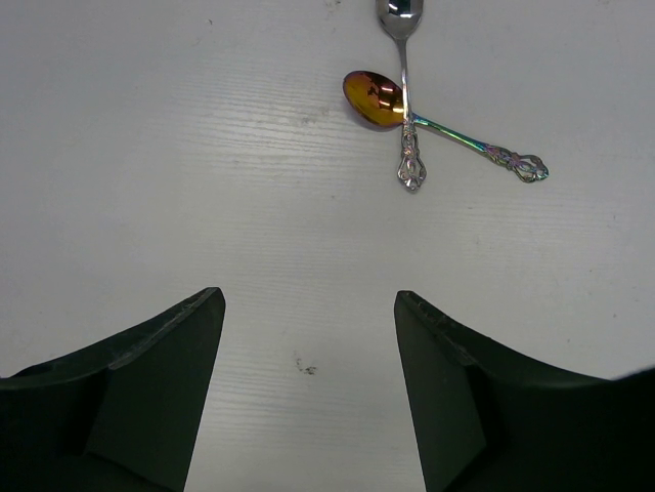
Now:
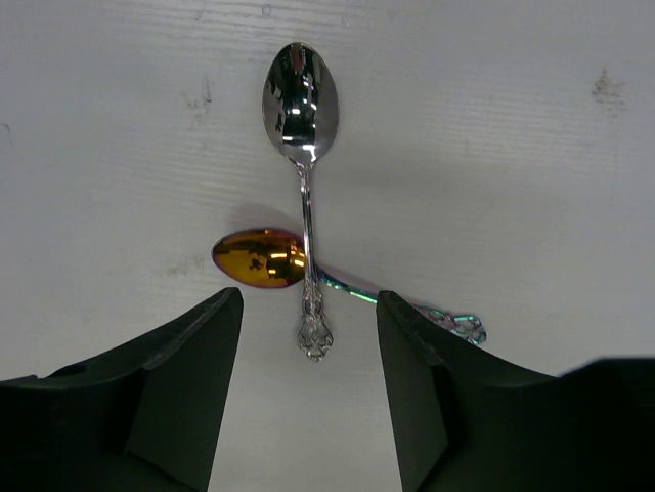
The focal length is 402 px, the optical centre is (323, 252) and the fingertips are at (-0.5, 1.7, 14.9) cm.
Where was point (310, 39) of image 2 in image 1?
out of view
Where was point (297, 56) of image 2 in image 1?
out of view
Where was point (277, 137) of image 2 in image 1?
[385, 6]
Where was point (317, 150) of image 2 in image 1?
[412, 20]
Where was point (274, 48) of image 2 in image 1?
out of view
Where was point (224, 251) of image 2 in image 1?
[350, 80]
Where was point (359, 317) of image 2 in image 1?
[447, 156]
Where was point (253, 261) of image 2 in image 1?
[371, 88]
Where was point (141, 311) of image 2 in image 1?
[278, 154]
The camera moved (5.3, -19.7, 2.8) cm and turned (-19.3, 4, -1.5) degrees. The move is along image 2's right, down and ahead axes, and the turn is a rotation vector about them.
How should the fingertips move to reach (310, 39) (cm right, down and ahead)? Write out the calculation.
In image 1: out of view, so can't triangulate
Depth: about 17.8 cm
Right of the camera = (x - centre x) * depth / focal length = (310 - 323) * 17.8 / 402 = -0.6 cm
Down from the camera = (y - centre y) * depth / focal length = (39 - 252) * 17.8 / 402 = -9.4 cm
From the fingertips = (right, down, depth) - fingertips = (-0.6, -9.4, 17.8) - (-0.5, 1.7, 14.9) = (-0.1, -11.1, 2.9) cm
Is that point where the fingertips would close? no
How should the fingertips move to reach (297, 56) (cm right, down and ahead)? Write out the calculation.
In image 1: out of view, so can't triangulate
Depth: about 16.4 cm
Right of the camera = (x - centre x) * depth / focal length = (297 - 323) * 16.4 / 402 = -1.1 cm
Down from the camera = (y - centre y) * depth / focal length = (56 - 252) * 16.4 / 402 = -8.0 cm
From the fingertips = (right, down, depth) - fingertips = (-1.1, -8.0, 16.4) - (-0.5, 1.7, 14.9) = (-0.6, -9.7, 1.5) cm
Is that point where the fingertips would close? no
